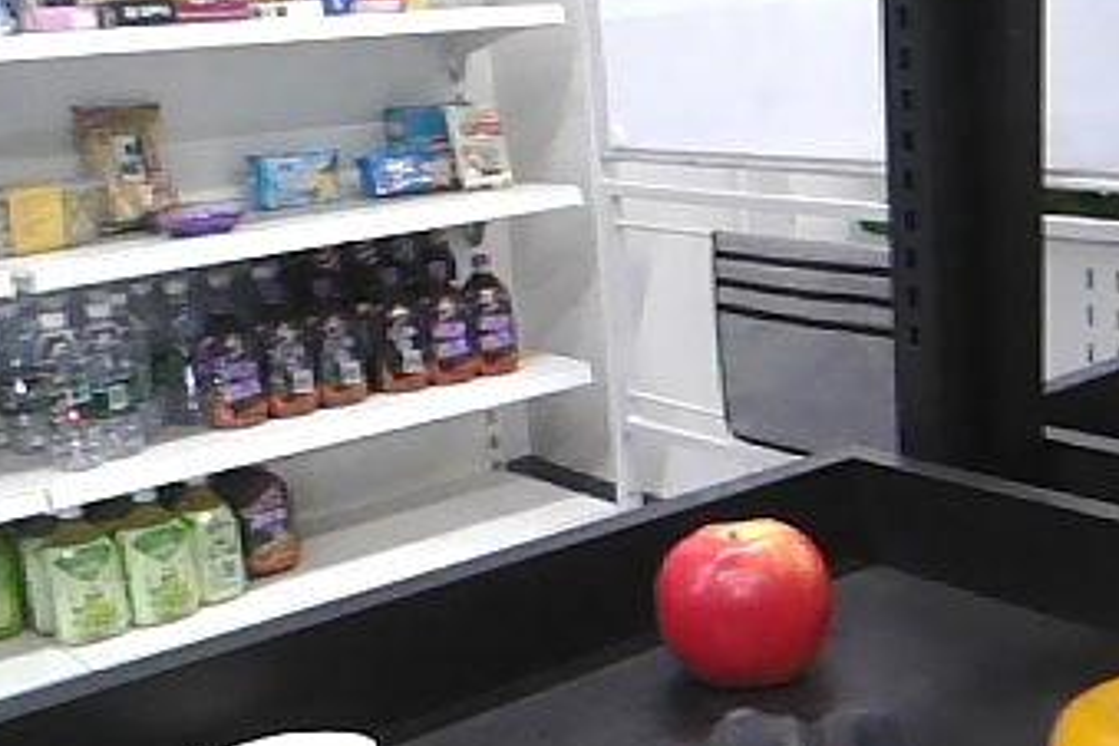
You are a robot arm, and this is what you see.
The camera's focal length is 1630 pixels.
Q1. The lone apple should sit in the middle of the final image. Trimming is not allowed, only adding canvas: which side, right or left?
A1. Right.

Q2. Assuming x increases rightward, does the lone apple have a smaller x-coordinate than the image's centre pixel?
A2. No.

